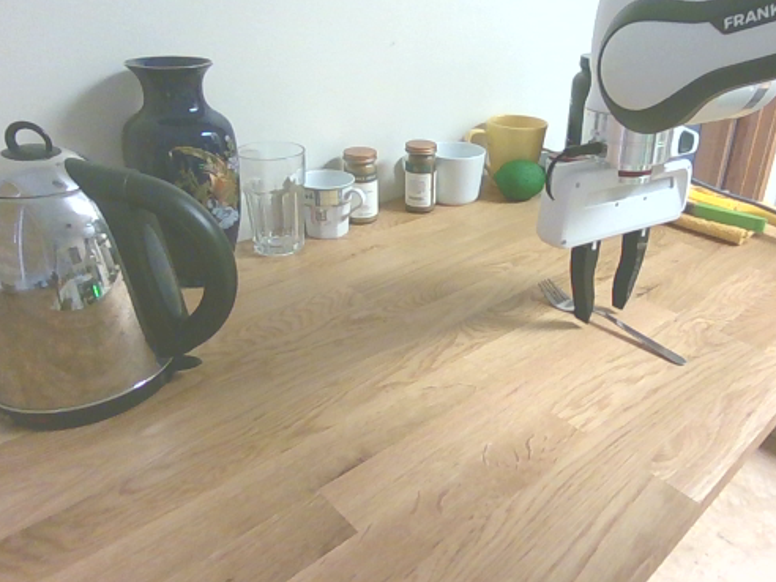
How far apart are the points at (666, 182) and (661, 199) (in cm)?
1.9
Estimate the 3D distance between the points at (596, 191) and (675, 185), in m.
0.12
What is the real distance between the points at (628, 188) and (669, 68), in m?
0.20
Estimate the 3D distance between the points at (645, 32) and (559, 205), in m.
0.18
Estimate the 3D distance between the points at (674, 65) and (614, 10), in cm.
14.9
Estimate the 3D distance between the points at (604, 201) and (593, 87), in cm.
11.0
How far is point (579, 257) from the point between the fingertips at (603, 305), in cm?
8.6
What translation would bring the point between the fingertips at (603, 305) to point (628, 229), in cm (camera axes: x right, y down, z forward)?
2.6, -8.4, -0.9
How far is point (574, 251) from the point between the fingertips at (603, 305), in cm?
9.1
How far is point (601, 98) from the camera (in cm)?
58.4
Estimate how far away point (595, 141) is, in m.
0.60
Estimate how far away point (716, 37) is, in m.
0.41
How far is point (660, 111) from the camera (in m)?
0.45
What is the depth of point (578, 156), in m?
0.59
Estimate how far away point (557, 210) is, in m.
0.58
